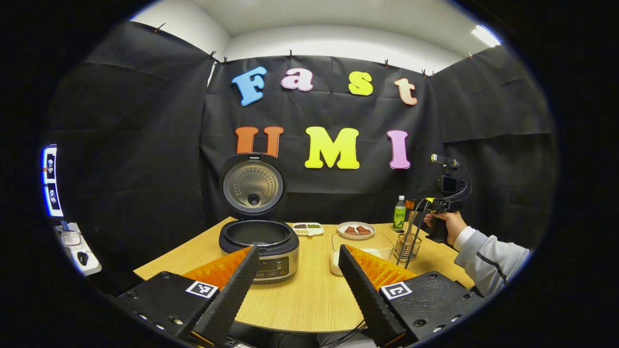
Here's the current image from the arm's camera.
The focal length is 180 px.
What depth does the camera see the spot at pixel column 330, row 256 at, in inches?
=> 22.0 inches
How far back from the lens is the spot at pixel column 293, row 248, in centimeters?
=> 39.9 centimeters
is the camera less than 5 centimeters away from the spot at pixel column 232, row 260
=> no
